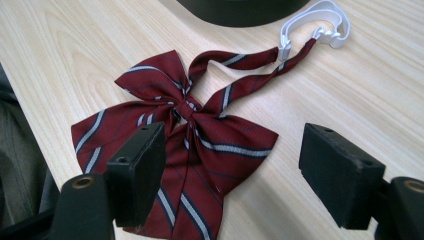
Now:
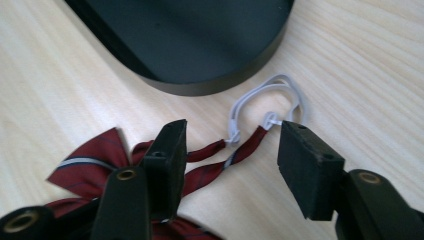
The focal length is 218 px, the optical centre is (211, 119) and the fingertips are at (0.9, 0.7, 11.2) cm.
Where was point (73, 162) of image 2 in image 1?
[139, 69]
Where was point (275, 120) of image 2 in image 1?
[323, 30]
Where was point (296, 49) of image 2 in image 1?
out of view
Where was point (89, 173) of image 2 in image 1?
[152, 78]
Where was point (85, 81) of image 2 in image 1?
[148, 21]
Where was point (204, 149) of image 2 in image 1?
[260, 55]
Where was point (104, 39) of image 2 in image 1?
out of view
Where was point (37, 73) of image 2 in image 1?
[106, 17]
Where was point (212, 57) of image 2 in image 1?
out of view
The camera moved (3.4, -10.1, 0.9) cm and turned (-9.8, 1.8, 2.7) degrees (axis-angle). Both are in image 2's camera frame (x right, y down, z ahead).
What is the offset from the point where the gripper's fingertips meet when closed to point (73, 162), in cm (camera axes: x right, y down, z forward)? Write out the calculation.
Match in image 1: (139, 69)
Lens distortion: small
Without the rotation = (139, 69) rotated by (9.8, -1.8, -2.7) degrees = (124, 31)
Disparity in y = 31 - 162 = -131 px
Pixels from centre = 31 - 119 = -88 px
Depth = (focal length * move down - pixels from centre * move ahead) / disparity = (218 * (-10.1) - (-88) * 0.9) / (-131) = (-2201.8 - (-79.2)) / (-131) = -2122.6 / (-131) = 16.2 cm
Right of the camera = (x - centre x) * depth / focal length = (73 - 211) * 16.2 / 218 = -10.3 cm
Down from the camera = (y - centre y) * depth / focal length = (162 - 119) * 16.2 / 218 = 3.2 cm
From the fingertips = (right, down, depth) - fingertips = (-10.3, 3.2, 16.2) - (0.9, 0.7, 11.2) = (-11.2, 2.5, 5.0) cm
Between the fingers? no
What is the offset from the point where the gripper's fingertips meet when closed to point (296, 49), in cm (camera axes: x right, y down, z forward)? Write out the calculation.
Match in image 1: out of view, so can't triangulate
Estimated depth: about 17.0 cm
Right of the camera = (x - centre x) * depth / focal length = (296 - 211) * 17.0 / 218 = 6.6 cm
Down from the camera = (y - centre y) * depth / focal length = (49 - 119) * 17.0 / 218 = -5.5 cm
From the fingertips = (right, down, depth) - fingertips = (6.6, -5.5, 17.0) - (0.9, 0.7, 11.2) = (5.7, -6.2, 5.8) cm
Between the fingers? no
